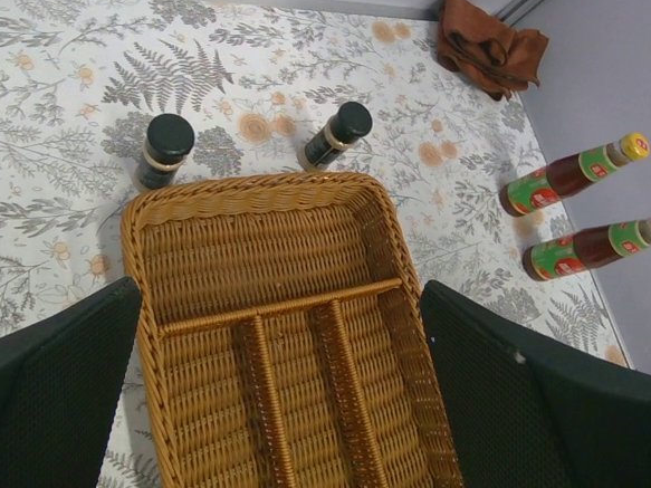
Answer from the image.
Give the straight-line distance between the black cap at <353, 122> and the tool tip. about 37.8 cm
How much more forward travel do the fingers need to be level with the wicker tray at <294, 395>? about 9.7 cm
